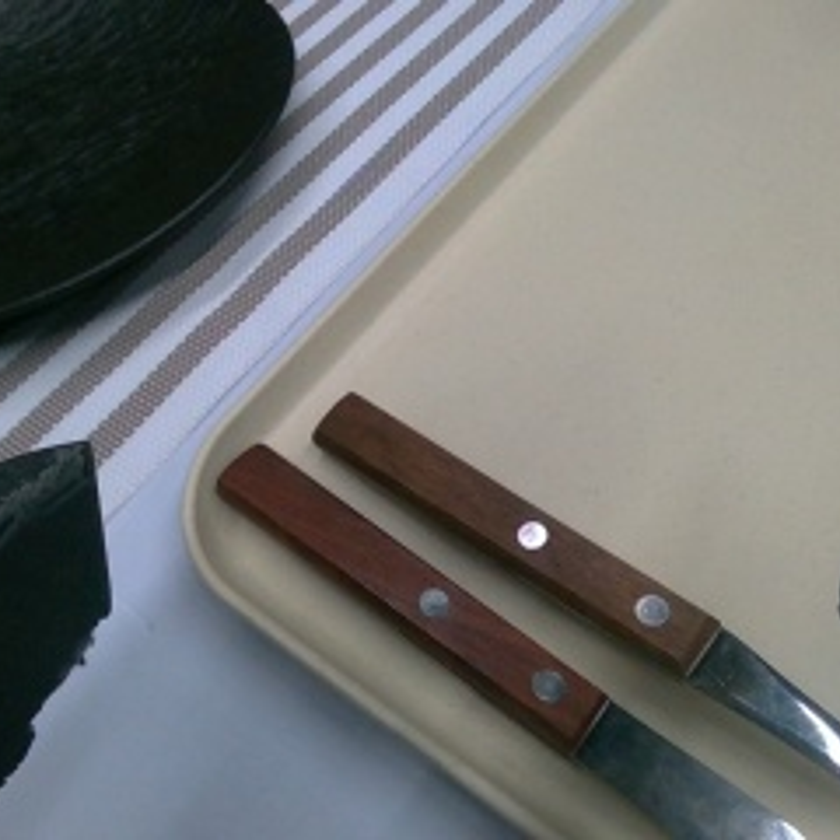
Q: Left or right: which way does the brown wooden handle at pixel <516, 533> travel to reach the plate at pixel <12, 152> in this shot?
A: left
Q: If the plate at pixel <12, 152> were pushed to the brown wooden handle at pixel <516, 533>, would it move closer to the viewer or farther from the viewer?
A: closer
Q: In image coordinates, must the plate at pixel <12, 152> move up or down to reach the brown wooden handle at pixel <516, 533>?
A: down
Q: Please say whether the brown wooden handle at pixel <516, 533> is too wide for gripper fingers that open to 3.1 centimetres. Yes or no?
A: No.
